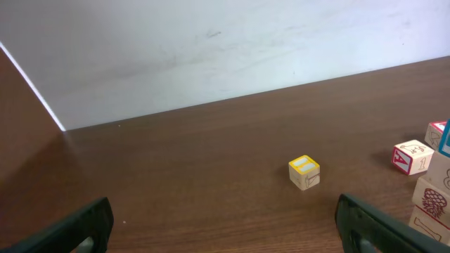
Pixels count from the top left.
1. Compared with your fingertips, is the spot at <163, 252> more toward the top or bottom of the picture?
bottom
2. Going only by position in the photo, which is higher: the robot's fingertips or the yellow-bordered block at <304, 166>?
the yellow-bordered block at <304, 166>
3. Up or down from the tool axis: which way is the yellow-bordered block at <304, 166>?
down
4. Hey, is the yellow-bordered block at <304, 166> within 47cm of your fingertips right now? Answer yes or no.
yes
